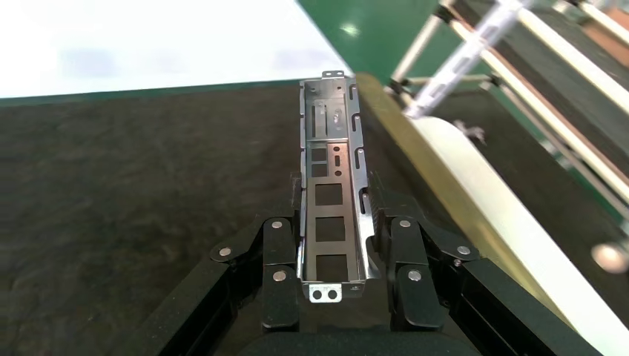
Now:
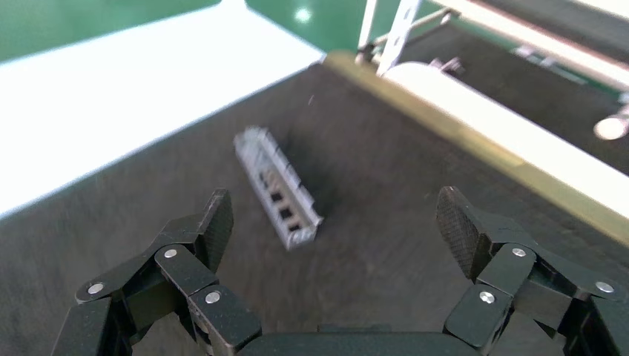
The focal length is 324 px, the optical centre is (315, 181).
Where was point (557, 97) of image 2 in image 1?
[565, 203]
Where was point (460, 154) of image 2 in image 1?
hidden
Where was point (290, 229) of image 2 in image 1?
hidden
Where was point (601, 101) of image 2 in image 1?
[604, 221]
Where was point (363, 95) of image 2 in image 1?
[377, 136]
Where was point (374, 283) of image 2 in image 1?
out of view
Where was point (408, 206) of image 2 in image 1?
[382, 303]
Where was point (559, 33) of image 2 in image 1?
[601, 144]
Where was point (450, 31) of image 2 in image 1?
[486, 99]
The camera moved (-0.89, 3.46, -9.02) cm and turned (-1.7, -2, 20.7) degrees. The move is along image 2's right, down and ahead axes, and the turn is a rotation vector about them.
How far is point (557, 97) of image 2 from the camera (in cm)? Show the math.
Same point in image 1: (565, 203)
Lens distortion: small
Without the rotation = (565, 203) rotated by (1.7, 2, -20.7) degrees = (574, 99)
Shift in x = 574 − 557 = 17 px
Pixels from centre = 574 − 315 = 259 px
Depth = (focal length × move right − pixels from centre × move ahead) ÷ shift = (324 × (-0.89) − 259 × (-9.02)) ÷ 17 = (-288.36 − (-2336.18)) ÷ 17 = 2047.82 ÷ 17 = 120.5 cm
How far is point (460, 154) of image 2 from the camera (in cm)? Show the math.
Same point in image 1: hidden, so can't triangulate
Estimated depth ≈ 37.4 cm
